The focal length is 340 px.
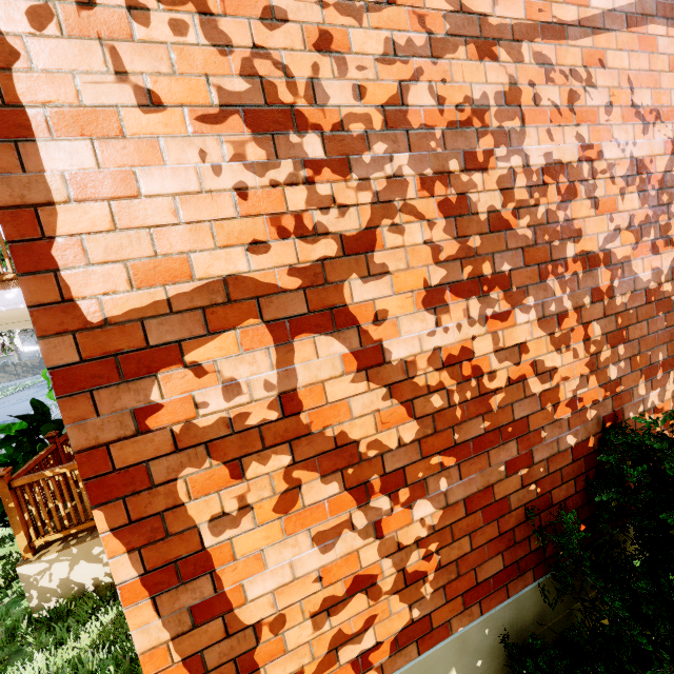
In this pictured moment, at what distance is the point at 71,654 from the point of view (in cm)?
329

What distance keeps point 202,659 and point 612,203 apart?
12.5 ft

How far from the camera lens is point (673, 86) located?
2.67 meters

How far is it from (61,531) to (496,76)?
19.9ft

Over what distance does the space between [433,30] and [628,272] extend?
222 cm

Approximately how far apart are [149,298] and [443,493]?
198 centimetres

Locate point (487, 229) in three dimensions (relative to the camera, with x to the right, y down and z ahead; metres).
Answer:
(0.94, -0.67, 2.10)

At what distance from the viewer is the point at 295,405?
5.70 feet

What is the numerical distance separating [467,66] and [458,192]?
724mm

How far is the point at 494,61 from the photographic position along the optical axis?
204 centimetres

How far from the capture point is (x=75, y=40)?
4.37 ft

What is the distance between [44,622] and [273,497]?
4.44m

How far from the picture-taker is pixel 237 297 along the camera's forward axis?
160 centimetres

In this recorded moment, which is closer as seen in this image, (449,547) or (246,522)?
(246,522)

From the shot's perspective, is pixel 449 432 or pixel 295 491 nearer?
pixel 295 491

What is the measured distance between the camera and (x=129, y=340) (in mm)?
1458

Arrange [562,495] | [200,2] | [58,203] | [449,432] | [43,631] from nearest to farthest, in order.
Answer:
[58,203] < [200,2] < [449,432] < [562,495] < [43,631]

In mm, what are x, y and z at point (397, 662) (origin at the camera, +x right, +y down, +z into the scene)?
(370, 1993, 2061)

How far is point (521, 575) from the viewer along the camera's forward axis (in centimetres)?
239

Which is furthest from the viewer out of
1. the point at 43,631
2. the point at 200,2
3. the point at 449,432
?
the point at 43,631

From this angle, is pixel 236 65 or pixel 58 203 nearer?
pixel 58 203

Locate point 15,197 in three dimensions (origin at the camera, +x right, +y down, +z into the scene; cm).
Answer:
(-124, -54, 130)

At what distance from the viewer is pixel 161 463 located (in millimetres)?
1532
